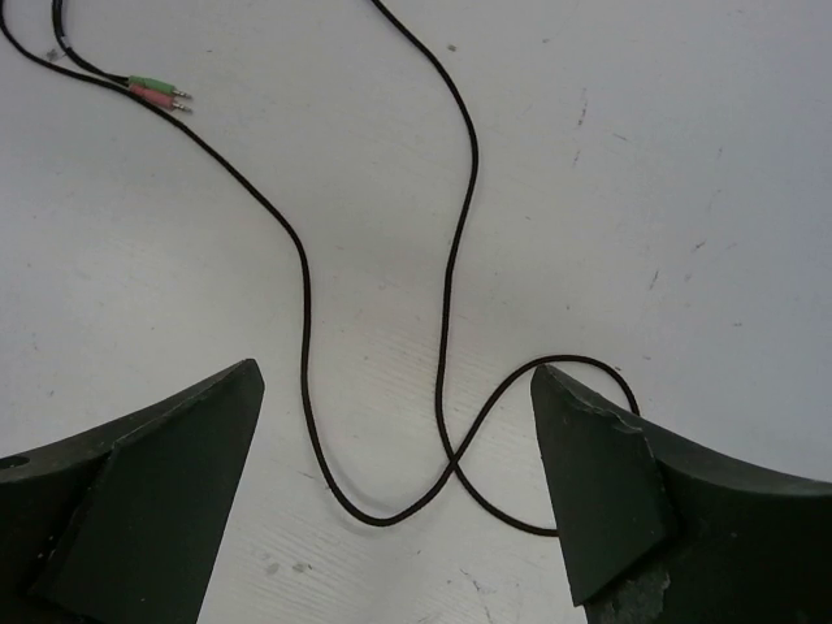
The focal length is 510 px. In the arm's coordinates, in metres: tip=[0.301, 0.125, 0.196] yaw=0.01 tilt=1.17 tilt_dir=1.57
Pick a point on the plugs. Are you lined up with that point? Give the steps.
Plugs: at (159, 91)
Spot straight below the gripper: (398, 424)
Error right in the picture ≈ -0.177 m
Error up in the picture ≈ 0.234 m
Picture right, in the arm's axes = (cos(yaw), sin(yaw)) = (cos(0.01), sin(0.01)) = (1.000, 0.010)
Picture up, in the arm's axes = (-sin(yaw), cos(yaw)) = (-0.010, 1.000)
Move = error right · picture right + error up · picture up = -0.177 · (1.000, 0.010) + 0.234 · (-0.010, 1.000) = (-0.179, 0.232) m
Goal = tip + move = (0.301, 0.125) + (-0.179, 0.232) = (0.122, 0.357) m
Length of the move = √((-0.179)² + 0.232²) = 0.293 m
Lined up (within 0.02 m)? 0.293 ≥ 0.02, so no
